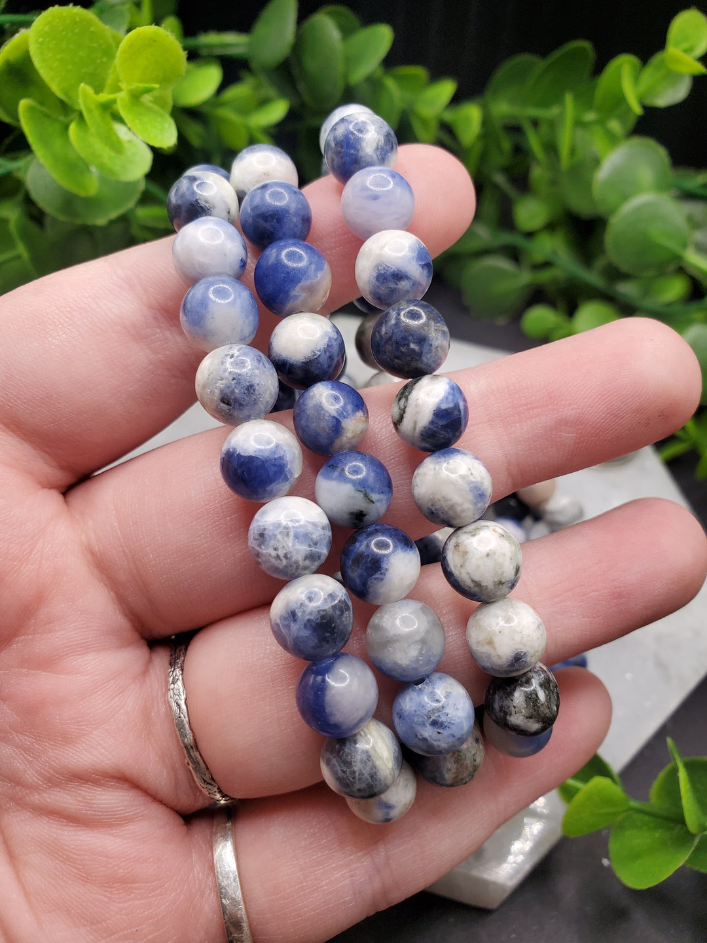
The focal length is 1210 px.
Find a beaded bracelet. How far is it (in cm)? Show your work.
Location: (355, 473)
Edges: (264, 145), (445, 784)
Span in the image = √((445 - 264)² + (784 - 145)²) = 664 px
True span ≈ 6.9 cm
Distance = focal length · true span / span in the image = 1210 · 6.9 / 664 = 12.6 cm
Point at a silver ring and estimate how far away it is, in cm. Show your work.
Location: (186, 728)
Edges: (175, 638), (212, 803)
Span in the image = √((212 - 175)² + (803 - 638)²) = 169 px
True span ≈ 1.9 cm
Distance = focal length · true span / span in the image = 1210 · 1.9 / 169 = 13.6 cm
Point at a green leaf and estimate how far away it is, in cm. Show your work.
Location: (81, 205)
Edges: (27, 190), (134, 203)
Span in the image = √((134 - 27)² + (203 - 190)²) = 108 px
True span ≈ 1.3 cm
Distance = focal length · true span / span in the image = 1210 · 1.3 / 108 = 14.6 cm
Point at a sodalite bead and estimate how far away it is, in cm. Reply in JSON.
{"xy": [312, 617], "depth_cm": 12.0}
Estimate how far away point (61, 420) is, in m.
0.138
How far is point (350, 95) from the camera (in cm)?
16.4
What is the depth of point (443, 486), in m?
0.123
